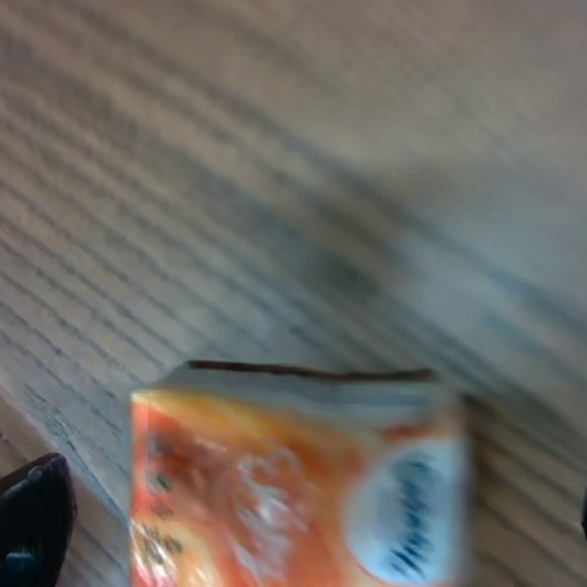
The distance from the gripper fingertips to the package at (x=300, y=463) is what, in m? 0.015 meters
